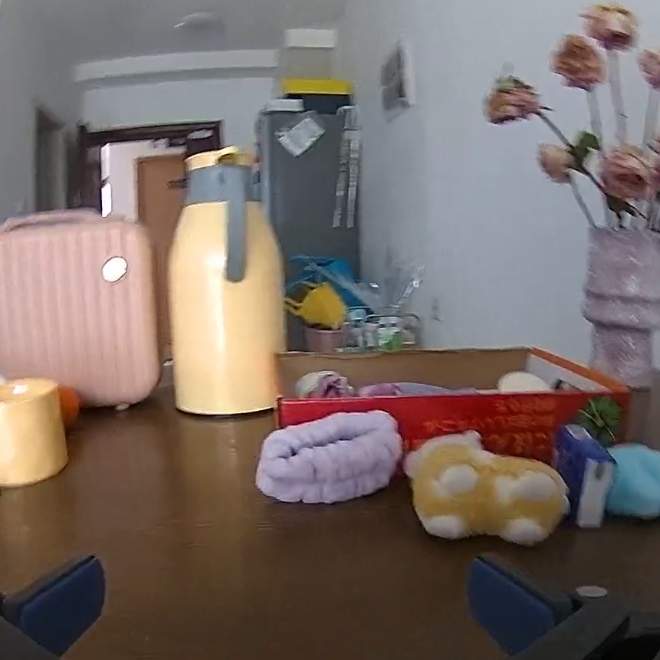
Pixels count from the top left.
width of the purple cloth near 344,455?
6.3 cm

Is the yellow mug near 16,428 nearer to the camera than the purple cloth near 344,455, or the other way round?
The purple cloth

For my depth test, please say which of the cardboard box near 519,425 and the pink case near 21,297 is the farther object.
The pink case

